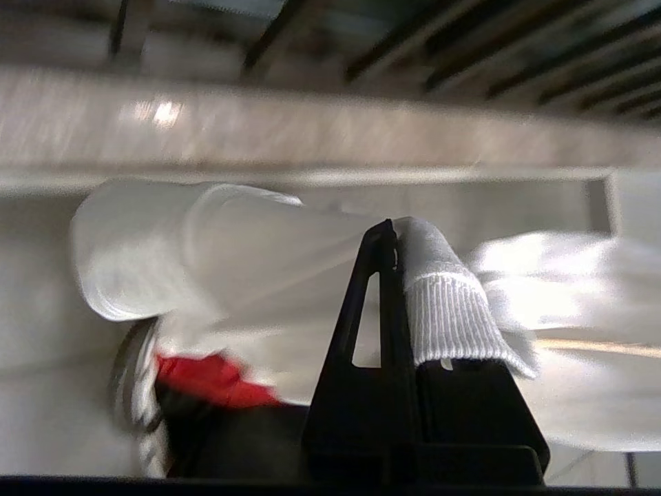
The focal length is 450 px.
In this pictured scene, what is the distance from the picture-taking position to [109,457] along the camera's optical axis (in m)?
0.713

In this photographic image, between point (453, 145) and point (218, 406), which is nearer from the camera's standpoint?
point (218, 406)

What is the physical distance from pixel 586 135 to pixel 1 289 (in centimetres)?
112.0

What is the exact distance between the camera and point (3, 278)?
2.189ft

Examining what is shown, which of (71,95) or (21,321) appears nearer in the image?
(71,95)

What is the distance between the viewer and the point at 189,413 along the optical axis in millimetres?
479

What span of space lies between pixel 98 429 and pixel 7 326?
0.202 m

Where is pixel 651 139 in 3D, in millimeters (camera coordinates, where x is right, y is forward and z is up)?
(809, 1075, 273)

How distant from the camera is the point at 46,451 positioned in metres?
0.674

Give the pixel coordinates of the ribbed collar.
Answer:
[449, 317]

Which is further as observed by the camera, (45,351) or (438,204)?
(438,204)

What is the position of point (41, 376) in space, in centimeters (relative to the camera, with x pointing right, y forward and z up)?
(-42.2, 67.9, -18.9)

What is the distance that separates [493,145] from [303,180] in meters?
0.363

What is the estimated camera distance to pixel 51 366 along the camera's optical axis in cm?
68.6

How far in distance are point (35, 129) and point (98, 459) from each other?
512 mm

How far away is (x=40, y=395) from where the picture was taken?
0.676 meters

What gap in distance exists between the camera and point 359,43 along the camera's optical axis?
542mm

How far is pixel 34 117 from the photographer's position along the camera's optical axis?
45.1 cm
